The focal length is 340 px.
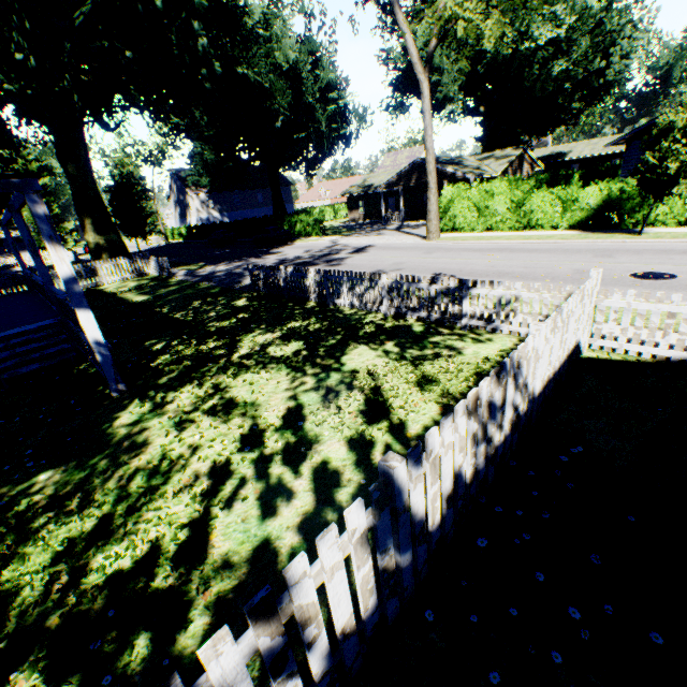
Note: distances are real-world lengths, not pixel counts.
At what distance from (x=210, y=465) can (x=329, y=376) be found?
2963 millimetres

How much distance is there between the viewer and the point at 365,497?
169 inches

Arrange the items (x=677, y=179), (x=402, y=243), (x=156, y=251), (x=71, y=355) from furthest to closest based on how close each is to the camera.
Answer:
(x=156, y=251) → (x=402, y=243) → (x=677, y=179) → (x=71, y=355)

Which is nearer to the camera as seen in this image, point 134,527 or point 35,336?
point 134,527

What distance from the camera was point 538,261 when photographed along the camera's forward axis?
14242 millimetres

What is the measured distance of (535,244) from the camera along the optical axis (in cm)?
1773

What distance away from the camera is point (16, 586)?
375 cm

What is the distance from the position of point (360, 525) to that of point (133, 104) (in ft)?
90.8

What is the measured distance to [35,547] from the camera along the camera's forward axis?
4191 millimetres

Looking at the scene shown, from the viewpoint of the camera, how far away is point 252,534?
4012 millimetres

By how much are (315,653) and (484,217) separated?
24.9 metres

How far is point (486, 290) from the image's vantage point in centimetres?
790

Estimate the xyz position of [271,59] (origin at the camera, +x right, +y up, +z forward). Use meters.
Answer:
(-7.95, 31.15, 37.69)

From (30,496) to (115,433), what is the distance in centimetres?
147

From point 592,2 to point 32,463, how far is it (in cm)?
5233

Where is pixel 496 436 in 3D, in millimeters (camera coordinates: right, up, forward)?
(1800, -1093, 4043)

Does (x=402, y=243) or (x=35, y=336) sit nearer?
(x=35, y=336)

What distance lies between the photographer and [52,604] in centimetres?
354

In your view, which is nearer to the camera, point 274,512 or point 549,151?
point 274,512

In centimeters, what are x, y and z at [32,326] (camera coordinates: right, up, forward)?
(-903, 48, 998)

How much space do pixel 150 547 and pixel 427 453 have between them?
3443 millimetres

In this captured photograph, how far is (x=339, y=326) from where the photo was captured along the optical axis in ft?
33.0

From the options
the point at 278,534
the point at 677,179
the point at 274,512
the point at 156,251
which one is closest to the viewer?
the point at 278,534
